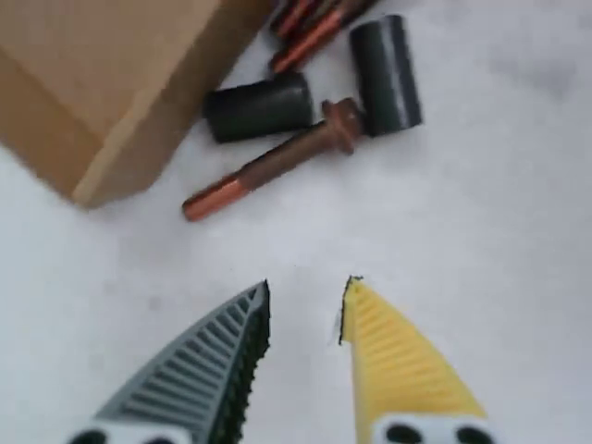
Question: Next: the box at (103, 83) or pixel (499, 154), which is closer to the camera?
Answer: Pixel (499, 154).

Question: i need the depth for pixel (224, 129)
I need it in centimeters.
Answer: 15.7 centimeters.

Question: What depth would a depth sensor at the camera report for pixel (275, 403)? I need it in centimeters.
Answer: 18.5 centimeters.

